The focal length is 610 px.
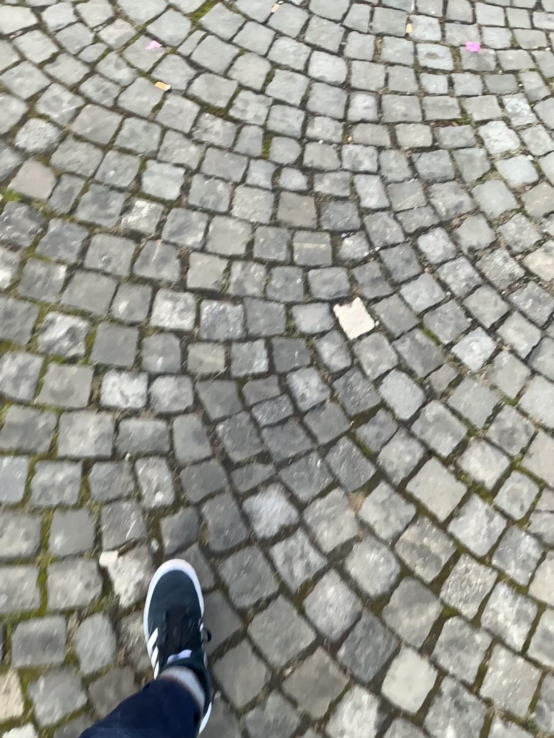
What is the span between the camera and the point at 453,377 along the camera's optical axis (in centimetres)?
136

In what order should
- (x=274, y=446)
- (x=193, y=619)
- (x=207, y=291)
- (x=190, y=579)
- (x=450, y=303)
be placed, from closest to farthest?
(x=193, y=619) → (x=190, y=579) → (x=274, y=446) → (x=207, y=291) → (x=450, y=303)

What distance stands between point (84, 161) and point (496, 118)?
1.07 metres

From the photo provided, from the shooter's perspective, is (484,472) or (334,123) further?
(334,123)

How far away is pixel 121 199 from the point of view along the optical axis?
138cm

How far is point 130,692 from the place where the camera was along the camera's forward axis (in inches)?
41.9

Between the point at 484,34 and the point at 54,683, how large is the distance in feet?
6.14

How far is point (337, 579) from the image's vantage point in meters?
1.18

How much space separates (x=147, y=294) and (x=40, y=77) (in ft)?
2.05

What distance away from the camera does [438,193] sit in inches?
60.3

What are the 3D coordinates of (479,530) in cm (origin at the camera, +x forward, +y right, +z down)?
(125, 41, 34)

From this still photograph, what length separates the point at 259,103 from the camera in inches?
60.3

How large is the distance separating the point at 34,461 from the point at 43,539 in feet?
0.48

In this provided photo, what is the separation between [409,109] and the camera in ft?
5.24

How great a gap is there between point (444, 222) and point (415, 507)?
703 millimetres

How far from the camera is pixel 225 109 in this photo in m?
1.51

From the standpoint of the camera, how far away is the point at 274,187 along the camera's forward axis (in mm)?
1458

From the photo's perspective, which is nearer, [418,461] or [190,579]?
[190,579]

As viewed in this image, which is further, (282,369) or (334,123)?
(334,123)

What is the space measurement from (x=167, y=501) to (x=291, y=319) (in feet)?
1.53

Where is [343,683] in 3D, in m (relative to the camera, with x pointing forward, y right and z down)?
(1.12, 0.12, 0.59)

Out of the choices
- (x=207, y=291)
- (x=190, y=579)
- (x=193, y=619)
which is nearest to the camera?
(x=193, y=619)

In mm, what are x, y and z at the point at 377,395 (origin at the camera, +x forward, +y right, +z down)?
(1318, 220, 71)
